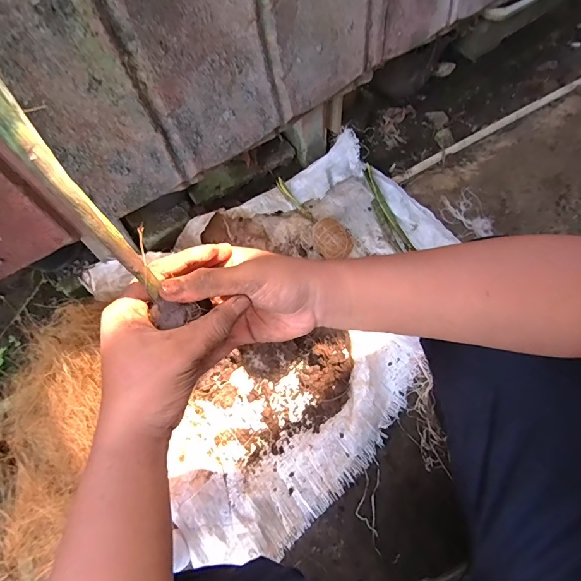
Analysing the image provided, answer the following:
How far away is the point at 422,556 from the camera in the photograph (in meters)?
0.609

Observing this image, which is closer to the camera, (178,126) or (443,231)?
(178,126)

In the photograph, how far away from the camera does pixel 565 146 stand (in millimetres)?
929

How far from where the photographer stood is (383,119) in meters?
0.998

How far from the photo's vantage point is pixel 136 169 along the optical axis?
1.867ft

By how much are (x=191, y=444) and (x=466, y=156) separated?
915 millimetres

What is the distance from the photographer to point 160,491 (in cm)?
25.6

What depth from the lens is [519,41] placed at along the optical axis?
41.12 inches

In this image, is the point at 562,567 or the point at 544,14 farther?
the point at 544,14

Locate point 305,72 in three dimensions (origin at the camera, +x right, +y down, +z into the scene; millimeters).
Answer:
(25, -365, 624)

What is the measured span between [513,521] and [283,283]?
1.055 ft

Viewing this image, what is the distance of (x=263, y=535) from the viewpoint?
0.611 m

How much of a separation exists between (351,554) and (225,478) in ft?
0.795

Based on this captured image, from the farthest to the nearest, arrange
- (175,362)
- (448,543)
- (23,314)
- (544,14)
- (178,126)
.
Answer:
(544,14) > (23,314) > (448,543) > (178,126) > (175,362)

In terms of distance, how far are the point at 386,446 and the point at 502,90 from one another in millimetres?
975

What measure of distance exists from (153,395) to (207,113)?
0.475 meters

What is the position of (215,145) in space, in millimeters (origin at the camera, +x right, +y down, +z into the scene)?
(-124, -240, 616)

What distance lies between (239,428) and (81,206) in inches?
22.18

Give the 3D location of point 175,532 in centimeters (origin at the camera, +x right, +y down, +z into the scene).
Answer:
(-18.5, 38.9, 60.0)

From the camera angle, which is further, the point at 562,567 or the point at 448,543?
the point at 448,543

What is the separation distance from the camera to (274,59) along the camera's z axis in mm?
578

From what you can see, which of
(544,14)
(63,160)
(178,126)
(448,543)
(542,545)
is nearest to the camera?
(542,545)

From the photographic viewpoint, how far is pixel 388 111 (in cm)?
100.3
